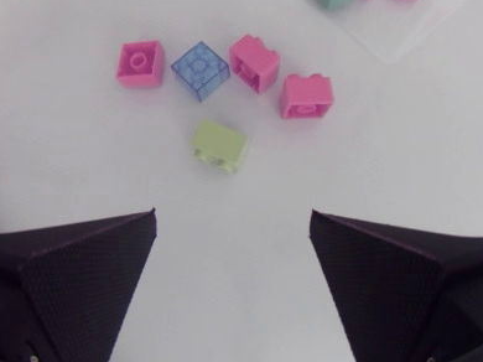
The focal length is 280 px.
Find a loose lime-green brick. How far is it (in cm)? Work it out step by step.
Position in the image: (221, 144)
Endpoints: (194, 136), (242, 155)
Apparent span = √((242 − 194)² + (155 − 136)²) = 52 px
Physical span ≈ 3.2 cm
Distance from the camera = focal length × physical span ÷ apparent span = 280 × 3.2 ÷ 52 = 17.2 cm
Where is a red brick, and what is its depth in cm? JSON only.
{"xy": [306, 94], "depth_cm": 17.6}
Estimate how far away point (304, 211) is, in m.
0.190
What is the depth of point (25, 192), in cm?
20.1
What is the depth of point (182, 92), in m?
0.214
